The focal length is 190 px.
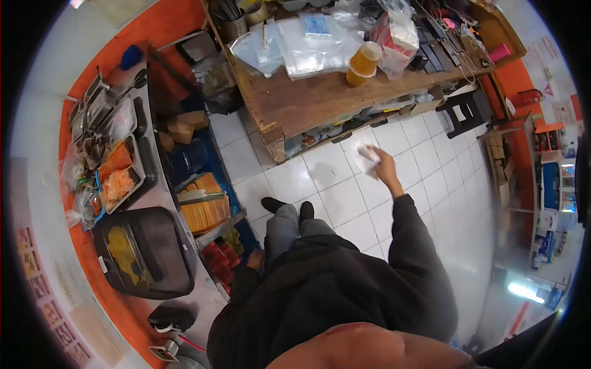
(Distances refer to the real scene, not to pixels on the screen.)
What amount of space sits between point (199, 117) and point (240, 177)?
0.56 metres

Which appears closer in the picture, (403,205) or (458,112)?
(403,205)

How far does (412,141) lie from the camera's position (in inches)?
58.90

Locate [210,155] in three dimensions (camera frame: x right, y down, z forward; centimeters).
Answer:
(-62.4, -17.1, 120.0)

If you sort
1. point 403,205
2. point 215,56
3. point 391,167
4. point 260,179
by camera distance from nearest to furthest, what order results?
point 403,205, point 391,167, point 215,56, point 260,179

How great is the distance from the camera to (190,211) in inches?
40.10

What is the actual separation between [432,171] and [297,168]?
1.32m

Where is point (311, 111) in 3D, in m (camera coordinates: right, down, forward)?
(0.035, -0.210, 0.560)

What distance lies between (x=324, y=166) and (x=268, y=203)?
0.50 meters

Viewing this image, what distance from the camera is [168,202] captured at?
52.4cm

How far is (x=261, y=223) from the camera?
4.427ft

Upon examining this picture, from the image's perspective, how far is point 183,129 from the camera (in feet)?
3.27

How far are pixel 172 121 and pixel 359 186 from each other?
144.6 cm

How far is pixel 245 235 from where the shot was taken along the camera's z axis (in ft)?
3.99

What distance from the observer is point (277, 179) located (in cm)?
137.0

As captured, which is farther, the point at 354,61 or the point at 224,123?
the point at 224,123

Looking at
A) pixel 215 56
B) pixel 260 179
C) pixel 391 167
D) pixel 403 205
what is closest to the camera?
pixel 403 205

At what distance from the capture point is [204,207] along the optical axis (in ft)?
3.46

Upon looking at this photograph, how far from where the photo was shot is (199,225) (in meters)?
1.03

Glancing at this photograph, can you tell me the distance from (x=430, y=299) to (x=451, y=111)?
2.08 m

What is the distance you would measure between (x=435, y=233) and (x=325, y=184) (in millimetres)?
1317

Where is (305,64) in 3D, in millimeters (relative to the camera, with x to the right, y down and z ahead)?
(17, -392, 562)
